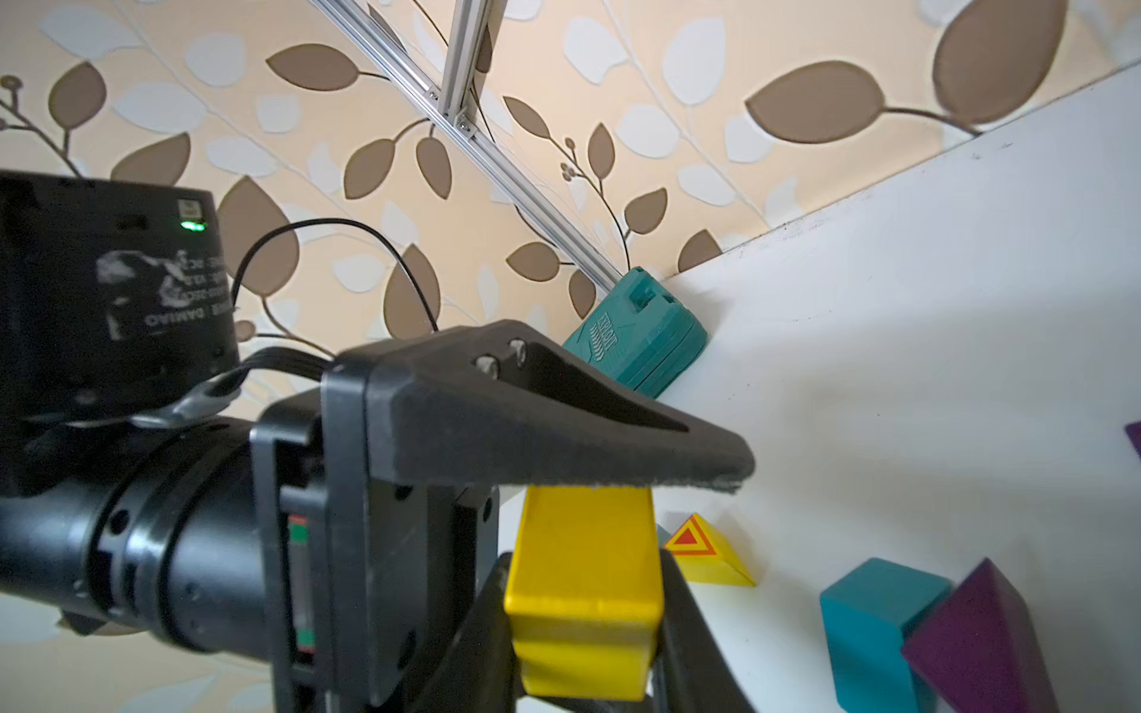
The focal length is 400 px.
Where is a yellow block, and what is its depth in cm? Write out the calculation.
Position in the image: (584, 602)
Opposite edges: (506, 592), (662, 594)
Apparent span = √((662 − 506)² + (594 − 592)²) = 156 px
True span ≈ 2.9 cm
Distance = focal length × true span ÷ apparent span = 400 × 2.9 ÷ 156 = 7.4 cm
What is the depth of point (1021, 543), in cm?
14.6
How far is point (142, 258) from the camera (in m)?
0.112
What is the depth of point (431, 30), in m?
0.573
